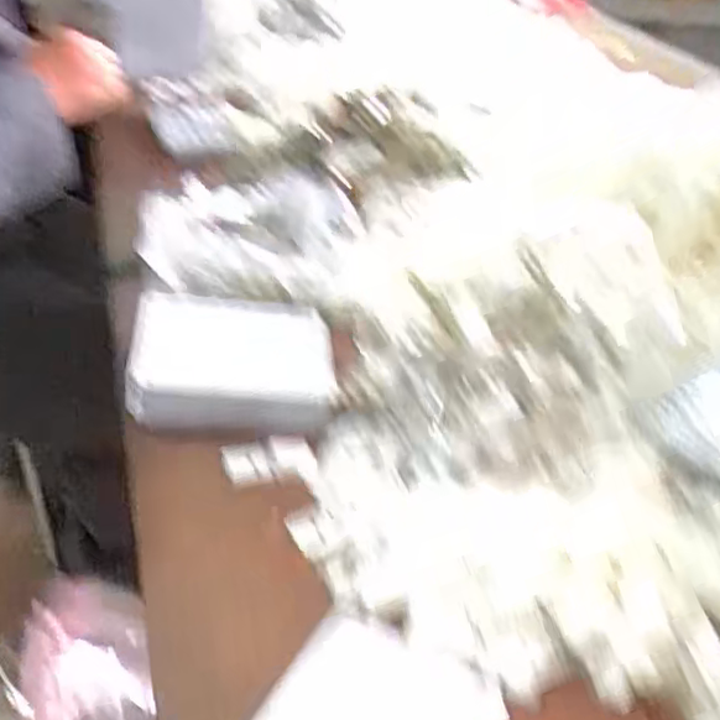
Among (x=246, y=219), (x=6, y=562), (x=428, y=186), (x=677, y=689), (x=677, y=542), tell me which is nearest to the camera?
(x=677, y=689)

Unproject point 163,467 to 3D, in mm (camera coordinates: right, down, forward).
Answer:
(-128, 70, 503)

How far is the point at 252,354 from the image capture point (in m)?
0.579

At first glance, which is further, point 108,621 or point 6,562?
point 6,562

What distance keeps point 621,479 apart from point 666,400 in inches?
2.62

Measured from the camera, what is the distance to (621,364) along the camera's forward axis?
49.0 cm

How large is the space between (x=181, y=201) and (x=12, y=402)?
0.368m

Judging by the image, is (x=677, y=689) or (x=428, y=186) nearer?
(x=677, y=689)

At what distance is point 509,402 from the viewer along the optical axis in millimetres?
474

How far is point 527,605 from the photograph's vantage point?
0.409 m

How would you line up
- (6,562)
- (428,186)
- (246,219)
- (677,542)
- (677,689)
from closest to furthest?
(677,689), (677,542), (246,219), (428,186), (6,562)

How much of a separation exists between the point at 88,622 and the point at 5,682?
9.7 cm

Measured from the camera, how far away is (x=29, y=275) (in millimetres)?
826

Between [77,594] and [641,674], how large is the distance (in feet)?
2.102

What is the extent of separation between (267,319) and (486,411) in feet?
0.640

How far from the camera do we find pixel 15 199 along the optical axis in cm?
72.7

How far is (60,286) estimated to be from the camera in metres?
0.843

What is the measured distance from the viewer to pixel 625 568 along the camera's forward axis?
0.420 metres

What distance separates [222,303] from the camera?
590 millimetres

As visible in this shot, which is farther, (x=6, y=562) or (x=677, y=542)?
(x=6, y=562)

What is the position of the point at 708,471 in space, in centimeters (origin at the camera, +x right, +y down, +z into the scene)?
(21.2, 6.8, 46.9)

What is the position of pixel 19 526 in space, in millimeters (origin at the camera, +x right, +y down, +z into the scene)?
(-619, 302, 1400)

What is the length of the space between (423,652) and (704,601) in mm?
157
